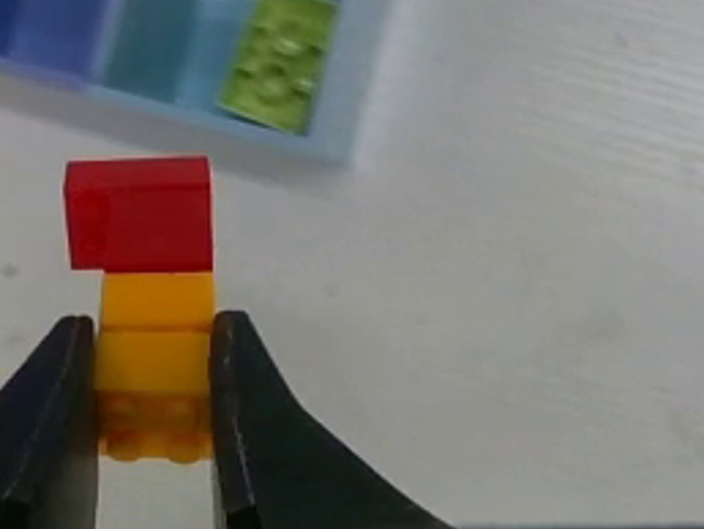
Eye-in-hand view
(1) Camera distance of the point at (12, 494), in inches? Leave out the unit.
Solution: 3.3
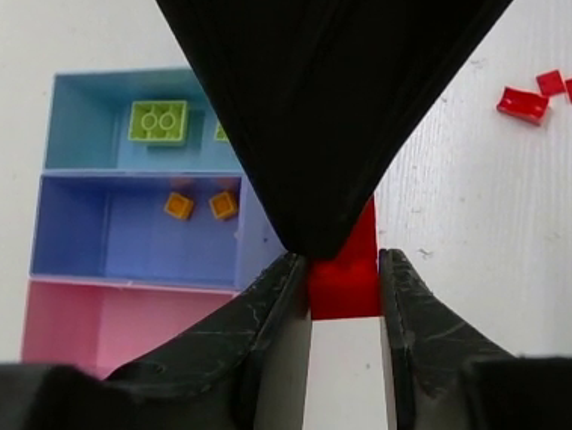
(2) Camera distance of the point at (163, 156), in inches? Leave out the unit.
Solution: 19.3
